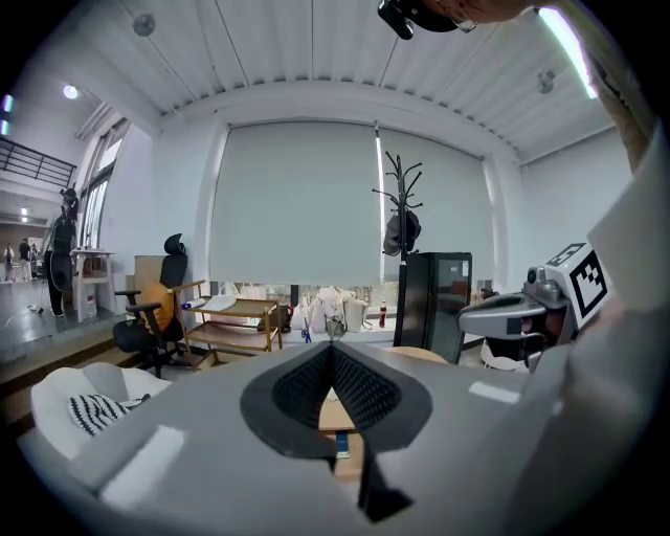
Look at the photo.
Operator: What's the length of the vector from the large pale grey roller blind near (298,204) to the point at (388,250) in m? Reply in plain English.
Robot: The straight-line distance between the large pale grey roller blind near (298,204) and the point at (388,250) is 0.96 meters.
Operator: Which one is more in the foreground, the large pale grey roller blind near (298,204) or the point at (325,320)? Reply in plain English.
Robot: Checking the large pale grey roller blind near (298,204) against the point at (325,320), the one with less depth is the point at (325,320).
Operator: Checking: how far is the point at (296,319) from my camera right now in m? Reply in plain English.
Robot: The picture puts the point at (296,319) at a depth of 1.29 meters.
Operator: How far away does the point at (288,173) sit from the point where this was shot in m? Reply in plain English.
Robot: In camera coordinates, the point at (288,173) has a depth of 1.47 meters.
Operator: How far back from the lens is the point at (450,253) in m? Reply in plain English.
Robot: In this image, the depth of the point at (450,253) is roughly 0.93 meters.
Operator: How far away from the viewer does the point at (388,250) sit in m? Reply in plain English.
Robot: The point at (388,250) sits 1.11 meters from the camera.
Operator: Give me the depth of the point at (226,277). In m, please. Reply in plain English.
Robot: Measured from the camera, the point at (226,277) is 1.43 meters away.
